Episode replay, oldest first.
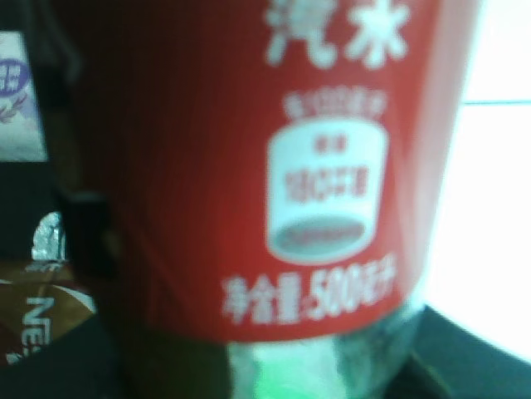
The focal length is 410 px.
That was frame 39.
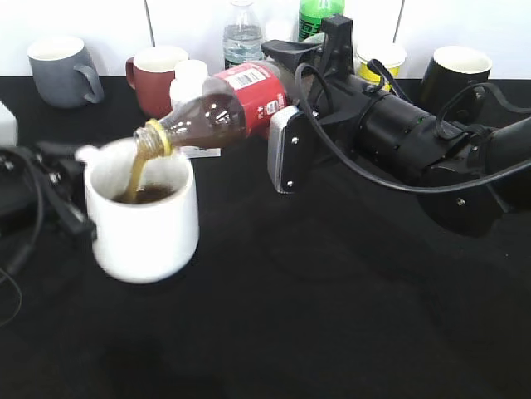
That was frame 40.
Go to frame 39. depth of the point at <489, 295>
554 mm
